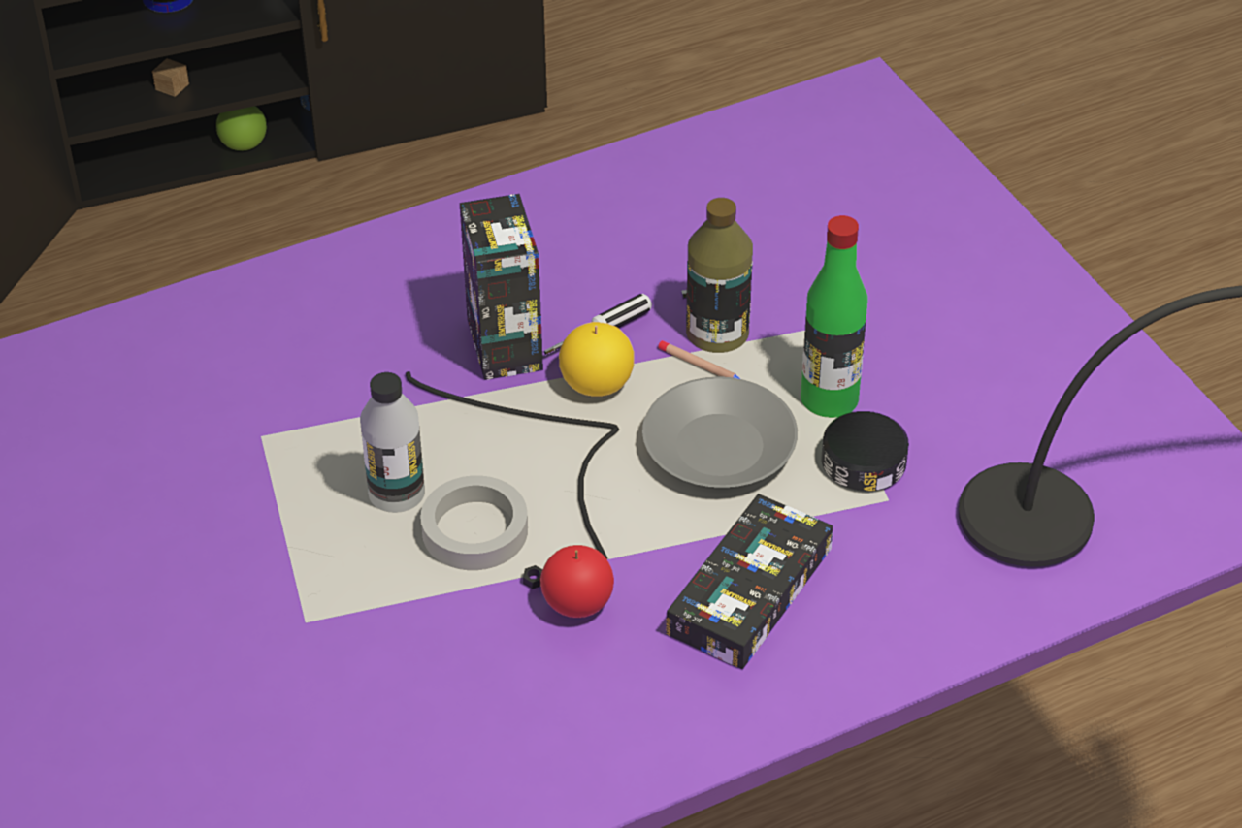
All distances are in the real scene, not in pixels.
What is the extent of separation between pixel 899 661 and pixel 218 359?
79.0 cm

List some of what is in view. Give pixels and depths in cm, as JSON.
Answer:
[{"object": "bottle", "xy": [392, 446], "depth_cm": 231.7}, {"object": "pen", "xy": [696, 360], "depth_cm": 252.1}]

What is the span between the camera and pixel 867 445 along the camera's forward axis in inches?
94.30

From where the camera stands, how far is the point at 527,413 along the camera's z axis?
8.108 feet

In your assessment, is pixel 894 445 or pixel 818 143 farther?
pixel 818 143

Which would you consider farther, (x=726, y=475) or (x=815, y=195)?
(x=815, y=195)

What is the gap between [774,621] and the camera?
2271 millimetres

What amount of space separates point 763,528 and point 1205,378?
5.464 feet

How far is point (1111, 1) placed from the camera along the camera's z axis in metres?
4.49

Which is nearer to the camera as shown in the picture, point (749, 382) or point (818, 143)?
point (749, 382)

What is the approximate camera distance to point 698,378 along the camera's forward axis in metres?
2.51

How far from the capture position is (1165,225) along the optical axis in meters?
4.04

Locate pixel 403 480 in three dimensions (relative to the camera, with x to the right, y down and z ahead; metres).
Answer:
(-0.210, 0.064, 2.353)

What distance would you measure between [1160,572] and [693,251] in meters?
0.56

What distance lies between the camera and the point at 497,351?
2.49 metres

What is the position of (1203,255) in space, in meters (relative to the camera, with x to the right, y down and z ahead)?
(0.954, -0.260, 3.987)

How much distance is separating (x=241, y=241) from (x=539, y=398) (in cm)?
164.7

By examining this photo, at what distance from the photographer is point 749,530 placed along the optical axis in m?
2.32
